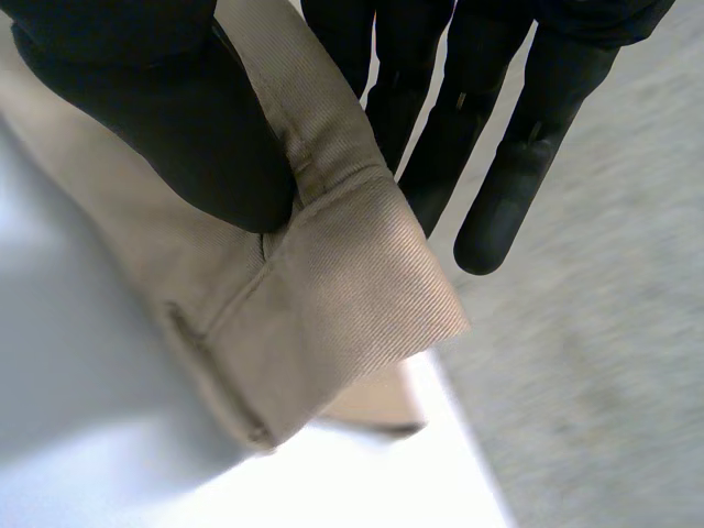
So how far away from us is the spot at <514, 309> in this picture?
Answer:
20.6 inches
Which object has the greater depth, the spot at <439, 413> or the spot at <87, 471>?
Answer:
The spot at <439, 413>
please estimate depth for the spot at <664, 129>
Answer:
18.5 inches
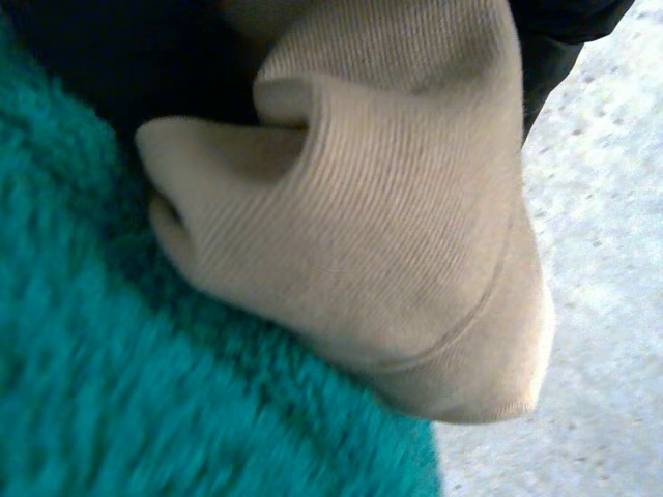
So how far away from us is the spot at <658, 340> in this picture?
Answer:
19.6 inches
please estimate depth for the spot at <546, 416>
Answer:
19.8 inches
